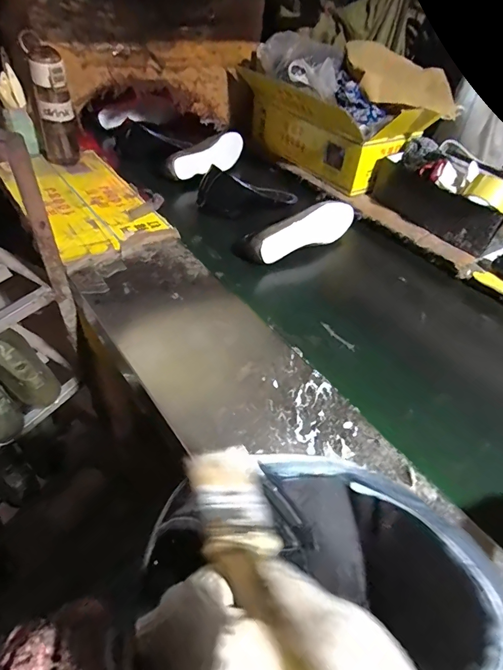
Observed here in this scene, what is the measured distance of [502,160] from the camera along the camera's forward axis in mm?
1557

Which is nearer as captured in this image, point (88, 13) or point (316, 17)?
point (88, 13)

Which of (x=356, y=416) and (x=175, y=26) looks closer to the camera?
(x=356, y=416)

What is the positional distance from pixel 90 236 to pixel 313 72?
2.071 feet

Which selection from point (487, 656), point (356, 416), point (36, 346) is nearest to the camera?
point (487, 656)

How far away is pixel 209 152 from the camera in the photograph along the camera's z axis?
1.005 meters

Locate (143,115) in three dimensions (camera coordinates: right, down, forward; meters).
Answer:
(-0.344, -0.701, 1.230)

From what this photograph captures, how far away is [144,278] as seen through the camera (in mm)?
658

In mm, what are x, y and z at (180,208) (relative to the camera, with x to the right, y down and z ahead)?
(-188, -334, 1019)

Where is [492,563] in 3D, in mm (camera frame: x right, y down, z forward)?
(251, 239, 401)

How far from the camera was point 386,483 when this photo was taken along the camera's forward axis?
0.270 m

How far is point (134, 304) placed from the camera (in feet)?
2.023

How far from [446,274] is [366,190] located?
0.321m

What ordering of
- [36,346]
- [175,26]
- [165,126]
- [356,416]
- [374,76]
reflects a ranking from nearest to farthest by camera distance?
[356,416] < [36,346] < [374,76] < [175,26] < [165,126]

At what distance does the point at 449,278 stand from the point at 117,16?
90.6 cm

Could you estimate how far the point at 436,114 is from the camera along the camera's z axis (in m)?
0.866

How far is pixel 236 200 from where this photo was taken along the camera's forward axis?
967mm

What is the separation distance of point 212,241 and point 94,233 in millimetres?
374

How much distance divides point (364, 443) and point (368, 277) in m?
0.443

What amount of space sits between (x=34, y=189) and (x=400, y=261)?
0.689 m

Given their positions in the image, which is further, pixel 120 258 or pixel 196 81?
pixel 196 81

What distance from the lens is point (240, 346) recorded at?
22.81 inches

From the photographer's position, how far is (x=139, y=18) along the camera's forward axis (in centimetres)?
86.7
